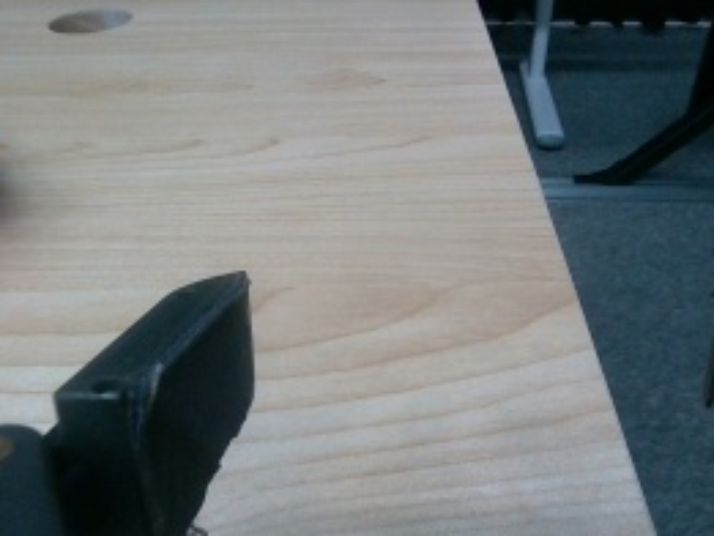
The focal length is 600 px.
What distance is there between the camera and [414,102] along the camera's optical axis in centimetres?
28.3

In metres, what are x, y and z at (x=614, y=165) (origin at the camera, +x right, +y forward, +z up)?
(0.554, 1.232, 0.221)

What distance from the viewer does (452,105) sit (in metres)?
0.28

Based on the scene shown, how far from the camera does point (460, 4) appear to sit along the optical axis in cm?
39.5

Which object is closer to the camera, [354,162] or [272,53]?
[354,162]

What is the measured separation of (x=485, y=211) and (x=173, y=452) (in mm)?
162

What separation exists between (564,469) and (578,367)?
0.03 m

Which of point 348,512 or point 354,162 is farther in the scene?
point 354,162

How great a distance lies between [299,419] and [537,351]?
0.221 feet

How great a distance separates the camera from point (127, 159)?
0.850 ft

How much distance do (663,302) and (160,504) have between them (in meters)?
1.05

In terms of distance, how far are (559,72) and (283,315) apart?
5.775ft

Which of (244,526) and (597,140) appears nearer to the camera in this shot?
(244,526)

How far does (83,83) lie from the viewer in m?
0.32

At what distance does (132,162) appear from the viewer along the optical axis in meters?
0.26

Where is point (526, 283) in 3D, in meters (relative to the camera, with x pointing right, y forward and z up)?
(0.054, 0.183, -0.005)

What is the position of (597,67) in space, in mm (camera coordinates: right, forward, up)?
(729, 1741, 609)

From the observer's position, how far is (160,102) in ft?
0.99

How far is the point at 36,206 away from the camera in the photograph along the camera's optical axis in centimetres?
23.6

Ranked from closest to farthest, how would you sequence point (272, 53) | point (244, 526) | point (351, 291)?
point (244, 526), point (351, 291), point (272, 53)

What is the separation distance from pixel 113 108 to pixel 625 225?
1.06m

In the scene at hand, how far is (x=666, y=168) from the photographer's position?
1285 millimetres

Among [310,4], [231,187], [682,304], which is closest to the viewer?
[231,187]
